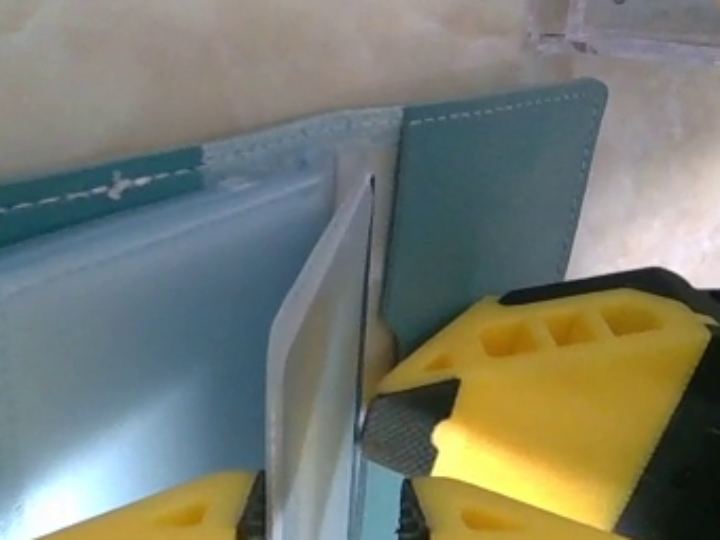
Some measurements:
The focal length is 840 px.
What is the depth value of point [390, 189]? Reply in plain English.

Looking through the camera, point [390, 189] is about 5.9in away.

What is the depth value of point [210, 138]? Reply in plain English.

Looking through the camera, point [210, 138] is about 4.6in away.

What is the depth value of point [411, 155]? Reply in plain English.

Looking through the camera, point [411, 155] is about 5.9in away.

What is the depth value of point [37, 115]? Reply in plain English.

Looking through the camera, point [37, 115] is about 3.8in away.

What is the depth value of point [255, 248]? Reply in plain English.

Looking through the camera, point [255, 248] is about 4.9in away.

What is the depth value of point [583, 147]? Reply in plain English.

Looking through the camera, point [583, 147] is about 7.7in away.

What's the depth of point [11, 3] in this frame? Reply in plain English.

The distance from the camera to point [11, 3] is 3.6in.

